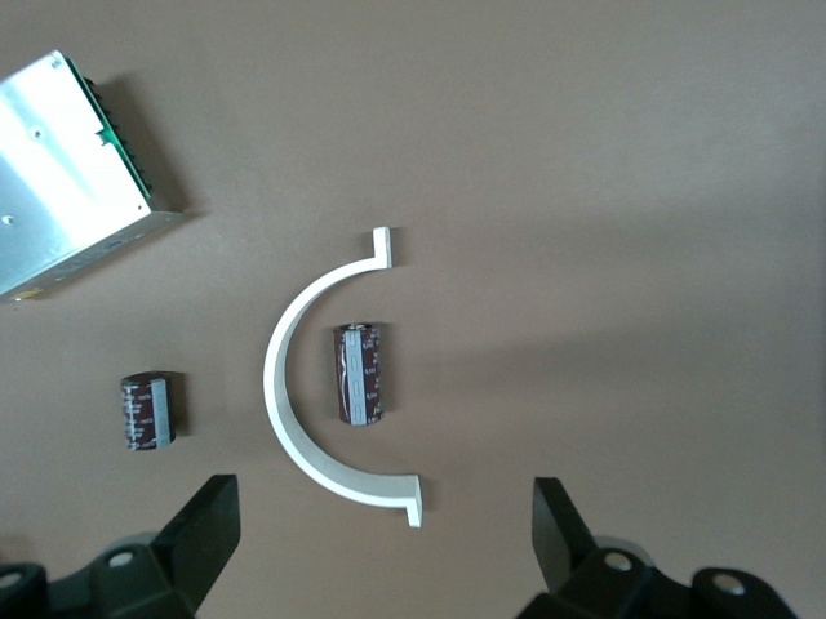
Input: quick one: x, y, z of the electrolytic capacitor from the camera in m? axes x right, y down, z forward.
Output: -0.036, 0.036, 0.312
Input: With the camera at the origin and axes x right, y down, z forward, what are the coordinates of the white curved bracket in m?
Output: -0.091, 0.038, 0.325
